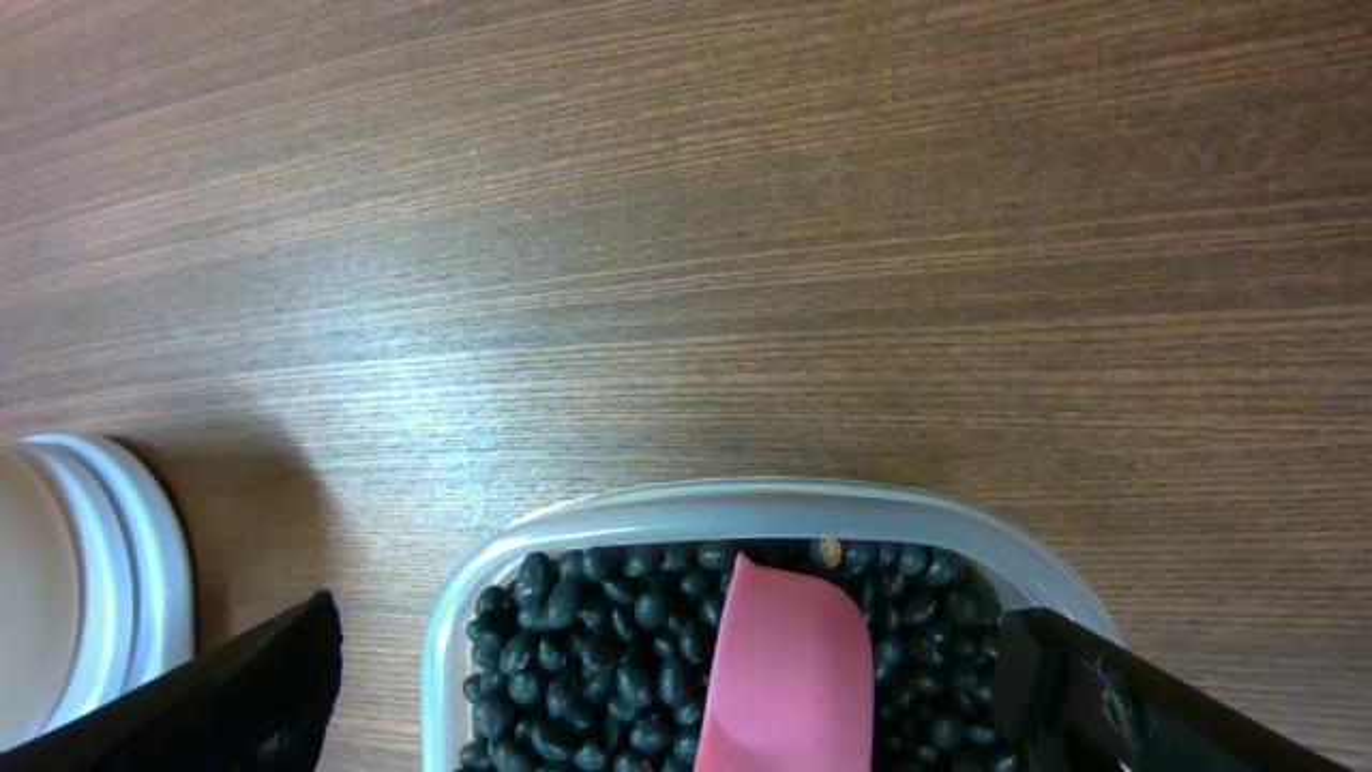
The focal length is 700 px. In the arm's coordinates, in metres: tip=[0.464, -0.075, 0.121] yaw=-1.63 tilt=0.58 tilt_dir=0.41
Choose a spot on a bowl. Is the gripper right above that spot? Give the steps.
Bowl: pixel (783, 507)
Where the gripper would land: (768, 558)
Offset right in the image: about 0.005 m
Offset up in the image: about 0.013 m
Image right, in the arm's axes = (cos(yaw), sin(yaw)) = (cos(-1.63), sin(-1.63)) = (-0.059, -0.998)
Image up, in the arm's axes = (-sin(yaw), cos(yaw)) = (0.998, -0.059)
Move = offset right * image right + offset up * image up = 0.005 * (-0.059, -0.998) + 0.013 * (0.998, -0.059) = (0.013, -0.006) m
Goal = tip + move = (0.464, -0.075) + (0.013, -0.006) = (0.477, -0.081) m
Distance to move = sqrt(0.013^2 + (-0.006)^2) = 0.014 m
Lined up (within 0.02 m)? 0.014 < 0.02, so yes
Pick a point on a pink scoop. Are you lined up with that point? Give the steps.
Pink scoop: pixel (787, 704)
Where the gripper would land: (768, 558)
Offset right in the image: about 0.008 m
Offset up in the image: about -0.026 m
Image right, in the arm's axes = (cos(yaw), sin(yaw)) = (cos(-1.63), sin(-1.63)) = (-0.059, -0.998)
Image up, in the arm's axes = (-sin(yaw), cos(yaw)) = (0.998, -0.059)
Move = offset right * image right + offset up * image up = 0.008 * (-0.059, -0.998) + (-0.026) * (0.998, -0.059) = (-0.026, -0.006) m
Goal = tip + move = (0.464, -0.075) + (-0.026, -0.006) = (0.438, -0.081) m
Distance to move = sqrt((-0.026)^2 + (-0.006)^2) = 0.027 m
Lined up (within 0.02 m)? 0.027 >= 0.02, so no
